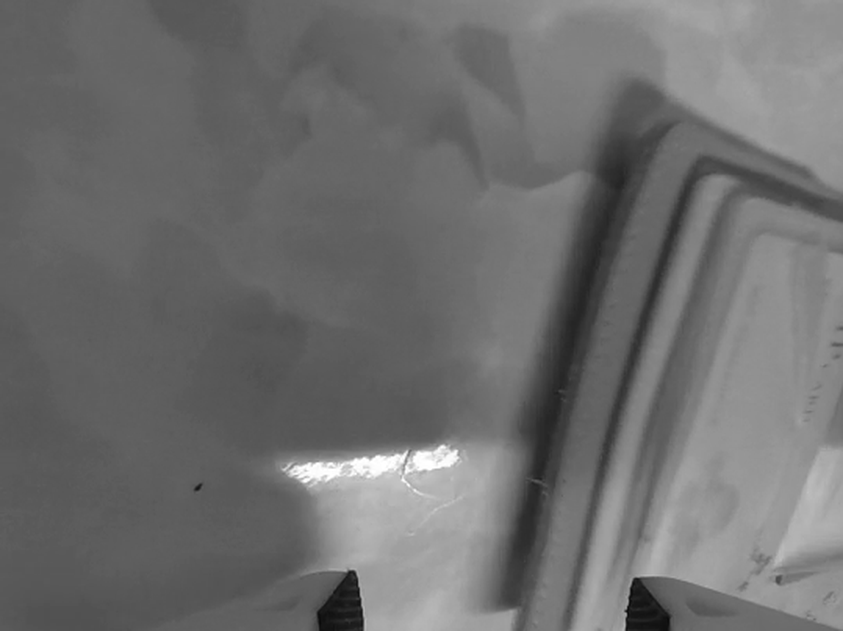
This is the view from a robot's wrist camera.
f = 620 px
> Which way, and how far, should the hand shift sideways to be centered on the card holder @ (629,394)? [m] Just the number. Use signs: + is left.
-0.024
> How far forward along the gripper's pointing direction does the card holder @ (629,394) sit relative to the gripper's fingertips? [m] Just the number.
0.028
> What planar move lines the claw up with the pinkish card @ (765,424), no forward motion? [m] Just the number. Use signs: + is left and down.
-0.057, -0.006
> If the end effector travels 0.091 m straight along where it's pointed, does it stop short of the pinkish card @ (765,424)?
no
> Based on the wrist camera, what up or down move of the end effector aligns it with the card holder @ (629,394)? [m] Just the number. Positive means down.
-0.022
